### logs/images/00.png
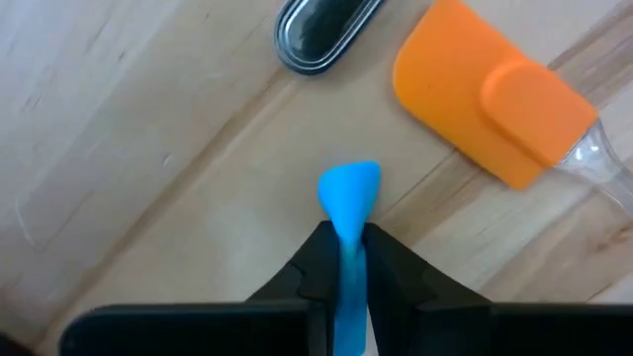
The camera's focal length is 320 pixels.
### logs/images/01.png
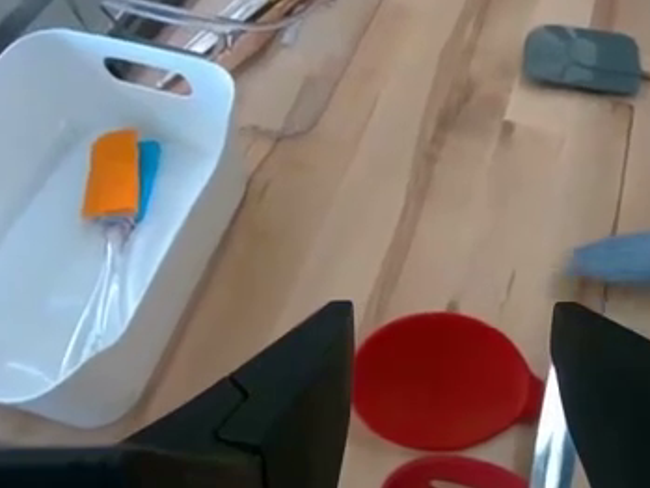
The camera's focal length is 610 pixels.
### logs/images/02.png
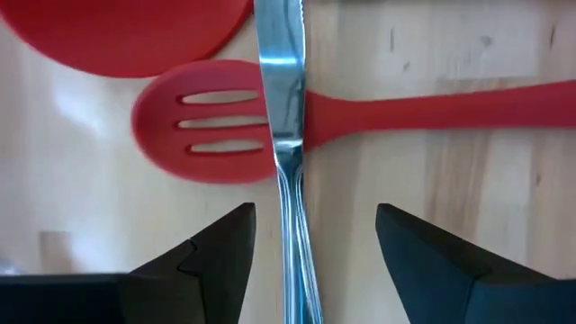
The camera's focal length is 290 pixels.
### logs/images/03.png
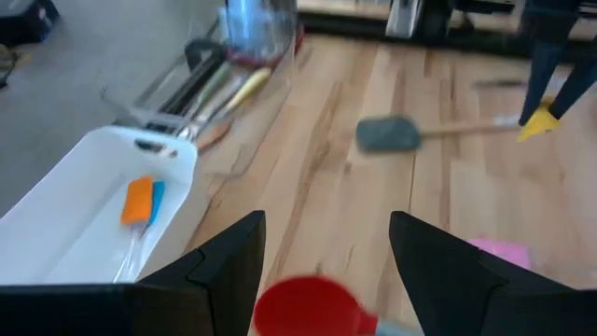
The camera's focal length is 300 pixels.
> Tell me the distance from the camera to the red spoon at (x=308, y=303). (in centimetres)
25.2 cm
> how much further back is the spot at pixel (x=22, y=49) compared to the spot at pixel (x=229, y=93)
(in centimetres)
188.8 cm
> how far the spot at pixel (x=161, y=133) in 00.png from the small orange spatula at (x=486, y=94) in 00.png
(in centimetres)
8.4 cm
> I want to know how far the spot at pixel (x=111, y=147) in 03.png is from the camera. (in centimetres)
34.6 cm
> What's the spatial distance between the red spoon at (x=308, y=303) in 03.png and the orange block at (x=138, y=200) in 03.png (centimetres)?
22.7 cm
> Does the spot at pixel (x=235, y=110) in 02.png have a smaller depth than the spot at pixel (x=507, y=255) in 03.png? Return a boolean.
true
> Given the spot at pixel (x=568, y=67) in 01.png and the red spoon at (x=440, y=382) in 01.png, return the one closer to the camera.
the red spoon at (x=440, y=382) in 01.png
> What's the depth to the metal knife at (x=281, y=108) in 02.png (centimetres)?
11.8 cm
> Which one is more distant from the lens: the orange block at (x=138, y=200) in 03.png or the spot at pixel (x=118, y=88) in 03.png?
the spot at pixel (x=118, y=88) in 03.png
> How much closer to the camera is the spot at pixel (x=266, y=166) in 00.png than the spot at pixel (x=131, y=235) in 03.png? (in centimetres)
24.4 cm
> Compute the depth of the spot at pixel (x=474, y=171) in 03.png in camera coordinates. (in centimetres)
38.2 cm
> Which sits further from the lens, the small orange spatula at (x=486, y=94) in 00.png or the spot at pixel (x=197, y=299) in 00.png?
the spot at pixel (x=197, y=299) in 00.png
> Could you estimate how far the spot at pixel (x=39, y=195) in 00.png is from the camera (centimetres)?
9.6 cm
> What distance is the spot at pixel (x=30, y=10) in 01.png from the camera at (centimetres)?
183.4 cm
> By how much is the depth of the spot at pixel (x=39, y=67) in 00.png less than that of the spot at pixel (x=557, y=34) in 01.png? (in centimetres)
35.2 cm
